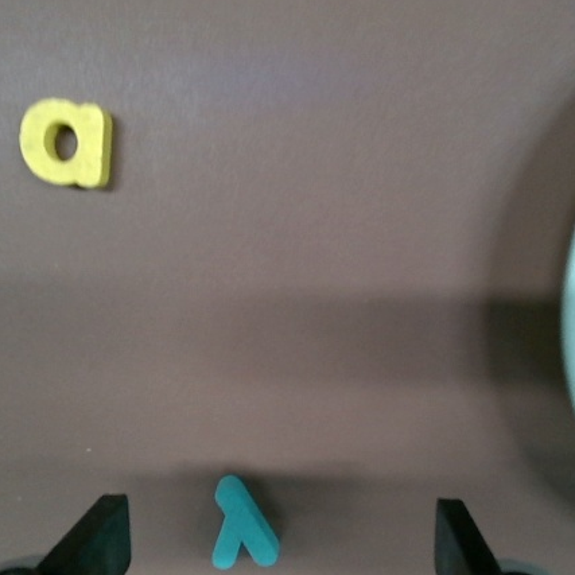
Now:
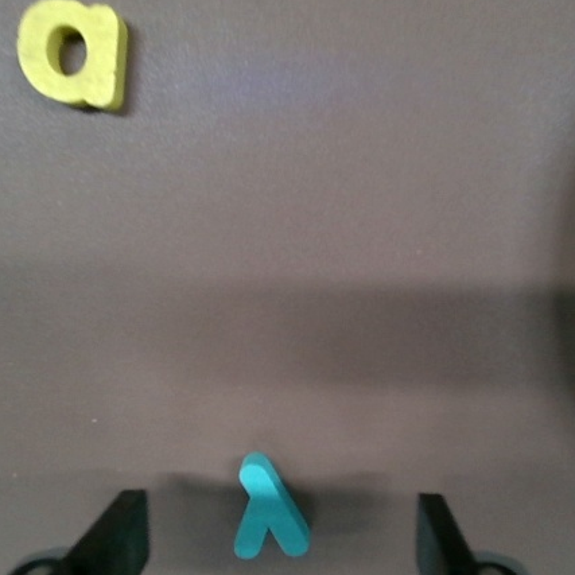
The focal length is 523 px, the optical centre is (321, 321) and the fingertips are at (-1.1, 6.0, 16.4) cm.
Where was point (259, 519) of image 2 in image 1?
[233, 534]
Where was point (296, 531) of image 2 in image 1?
[266, 543]
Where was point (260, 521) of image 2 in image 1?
[234, 536]
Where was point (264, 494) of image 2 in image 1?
[237, 513]
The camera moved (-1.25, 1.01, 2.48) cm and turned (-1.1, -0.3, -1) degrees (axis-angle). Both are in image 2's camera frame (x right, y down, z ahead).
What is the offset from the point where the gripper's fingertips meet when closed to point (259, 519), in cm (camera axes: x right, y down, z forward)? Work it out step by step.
Match in image 1: (233, 534)
Lens distortion: small
Corrected for the turn = (233, 534) rotated by (1.1, 0.3, 1) degrees = (233, 521)
Disparity in x = 233 - 259 = -26 px
Pixels from centre = 233 - 321 = -88 px
Depth = (focal length · move right - pixels from centre · move ahead) / disparity = (523 · (-1.25) - (-88) · 2.48) / (-26) = (-653.75 - (-218.24)) / (-26) = -435.51 / (-26) = 16.8 cm
Right of the camera = (x - centre x) · depth / focal length = (259 - 321) · 16.8 / 523 = -2.0 cm
Down from the camera = (y - centre y) · depth / focal length = (519 - 321) · 16.8 / 523 = 6.4 cm
Offset = (right, down, depth) - fingertips = (-2.0, 6.4, 16.8) - (-1.1, 6.0, 16.4) = (-0.9, 0.4, 0.4) cm
Would closing now pinch that exact spot? yes
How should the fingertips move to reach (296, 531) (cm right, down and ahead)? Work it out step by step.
Match in image 1: (266, 543)
Lens distortion: small
Corrected for the turn = (266, 543) rotated by (1.1, 0.3, 1) degrees = (265, 530)
Disparity in x = 265 - 296 = -31 px
Pixels from centre = 265 - 321 = -56 px
Depth = (focal length · move right - pixels from centre · move ahead) / disparity = (523 · (-1.25) - (-56) · 2.48) / (-31) = (-653.75 - (-138.88)) / (-31) = -514.87 / (-31) = 16.6 cm
Right of the camera = (x - centre x) · depth / focal length = (296 - 321) · 16.6 / 523 = -0.8 cm
Down from the camera = (y - centre y) · depth / focal length = (531 - 321) · 16.6 / 523 = 6.7 cm
Offset = (right, down, depth) - fingertips = (-0.8, 6.7, 16.6) - (-1.1, 6.0, 16.4) = (0.3, 0.7, 0.2) cm
Would closing now pinch that exact spot? yes
